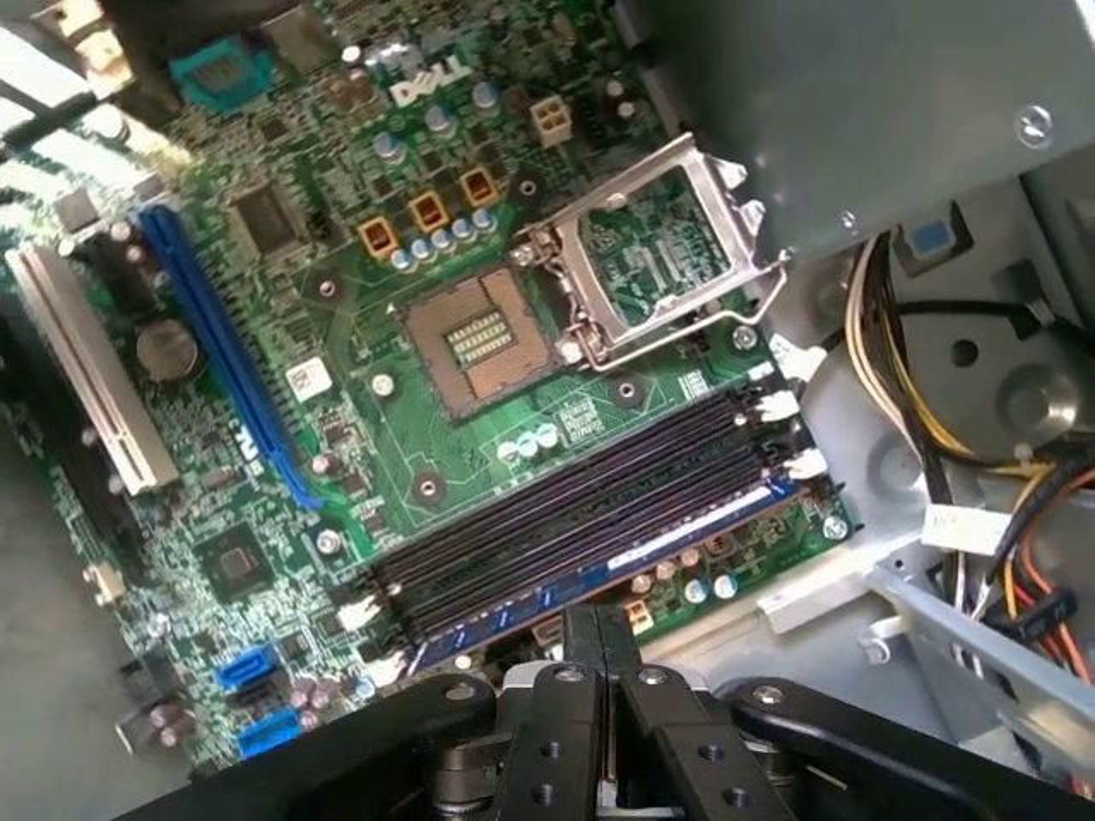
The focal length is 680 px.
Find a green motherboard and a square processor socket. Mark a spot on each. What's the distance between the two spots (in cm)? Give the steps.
Green motherboard: at (355, 200), depth ≈ 22.4 cm
Square processor socket: at (473, 329), depth ≈ 22.5 cm
Offset across the image ≈ 5.8 cm
Depth offset = 22.5 - 22.4 = 0.1 cm
Distance = sqrt(offset across the image^2 + depth offset^2) = sqrt(5.8^2 + 0.1^2) = 5.8 cm
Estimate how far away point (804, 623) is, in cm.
24.7
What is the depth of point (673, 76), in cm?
22.0
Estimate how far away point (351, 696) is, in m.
0.232
